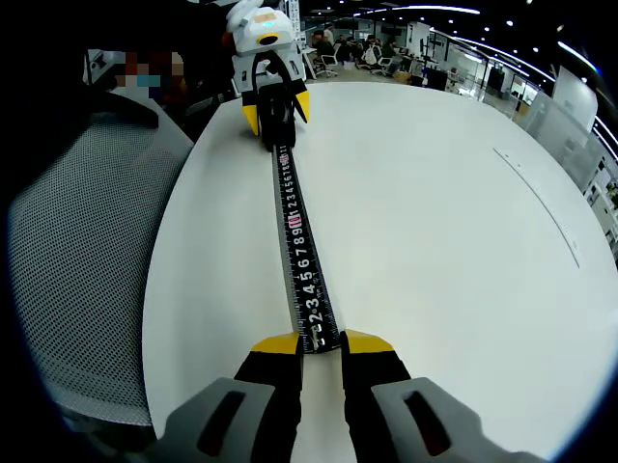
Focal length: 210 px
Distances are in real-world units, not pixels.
point (164, 175) → point (466, 115) length = 74.6 centimeters.
true distance point (218, 349) to point (278, 233) = 10.8 centimeters.
line length point (236, 350) to point (482, 241) = 24.1 centimeters.
point (482, 241) camera distance = 15.9 centimeters.
